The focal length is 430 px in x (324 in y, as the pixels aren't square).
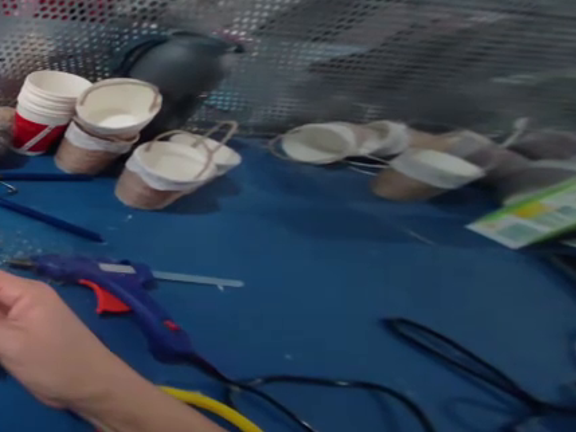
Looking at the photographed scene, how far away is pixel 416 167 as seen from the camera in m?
0.785

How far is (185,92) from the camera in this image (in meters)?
0.545

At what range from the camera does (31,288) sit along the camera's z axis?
0.775 ft

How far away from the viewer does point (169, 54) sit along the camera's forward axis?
1.678 ft

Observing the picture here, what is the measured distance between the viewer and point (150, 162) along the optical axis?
0.523 m

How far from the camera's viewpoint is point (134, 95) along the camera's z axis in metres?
0.530

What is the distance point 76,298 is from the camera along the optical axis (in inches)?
14.98

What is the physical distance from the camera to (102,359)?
238mm

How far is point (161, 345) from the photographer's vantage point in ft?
1.216
